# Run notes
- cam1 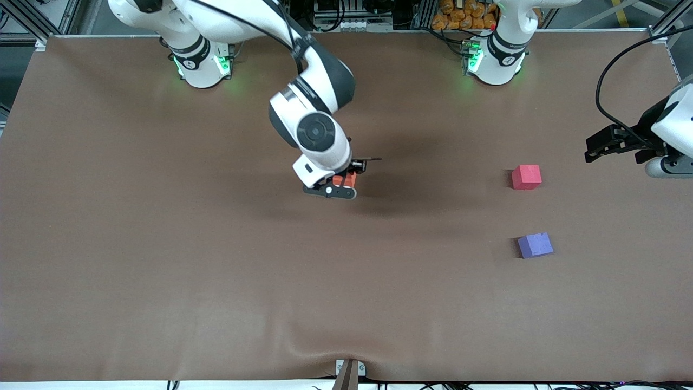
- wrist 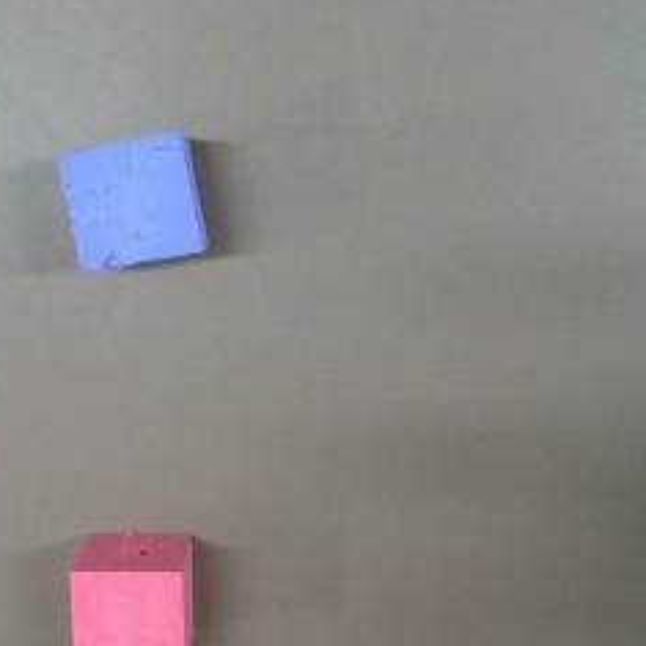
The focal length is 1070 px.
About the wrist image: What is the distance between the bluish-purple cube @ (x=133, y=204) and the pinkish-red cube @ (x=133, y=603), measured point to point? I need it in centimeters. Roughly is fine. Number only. 21
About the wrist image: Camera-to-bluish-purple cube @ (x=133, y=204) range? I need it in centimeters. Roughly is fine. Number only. 52
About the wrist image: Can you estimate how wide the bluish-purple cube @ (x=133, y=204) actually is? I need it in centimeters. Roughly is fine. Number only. 6
